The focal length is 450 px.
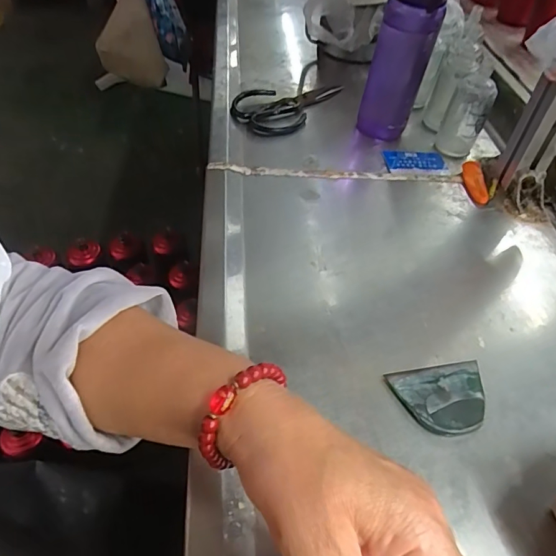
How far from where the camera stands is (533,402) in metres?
0.385

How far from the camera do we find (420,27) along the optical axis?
556 millimetres

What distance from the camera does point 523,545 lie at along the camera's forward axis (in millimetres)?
301

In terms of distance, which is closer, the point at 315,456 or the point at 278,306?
the point at 315,456

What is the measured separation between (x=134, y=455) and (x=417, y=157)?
52.1 centimetres

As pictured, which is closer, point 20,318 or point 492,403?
point 20,318

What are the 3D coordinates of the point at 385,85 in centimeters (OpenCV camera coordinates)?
(14.8, -26.3, 61.2)

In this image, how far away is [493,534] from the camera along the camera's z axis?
0.304 meters

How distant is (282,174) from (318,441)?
438mm

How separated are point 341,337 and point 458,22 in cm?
55.1

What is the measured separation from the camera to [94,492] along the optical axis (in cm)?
40.7

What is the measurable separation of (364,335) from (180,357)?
0.641m

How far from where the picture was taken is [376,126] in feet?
2.116

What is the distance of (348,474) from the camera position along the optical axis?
0.174 metres

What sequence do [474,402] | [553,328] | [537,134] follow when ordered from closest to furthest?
[474,402] → [553,328] → [537,134]

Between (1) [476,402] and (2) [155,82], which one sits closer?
(1) [476,402]

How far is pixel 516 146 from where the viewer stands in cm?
54.6

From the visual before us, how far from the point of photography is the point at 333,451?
18.1cm

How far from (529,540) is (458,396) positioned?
0.344ft

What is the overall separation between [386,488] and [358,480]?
1.1 cm

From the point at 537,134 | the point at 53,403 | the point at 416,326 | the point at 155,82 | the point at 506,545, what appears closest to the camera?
the point at 53,403

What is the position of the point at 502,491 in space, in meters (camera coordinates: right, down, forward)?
(0.163, 0.155, 0.324)

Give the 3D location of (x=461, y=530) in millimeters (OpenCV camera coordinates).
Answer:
(125, 172, 305)
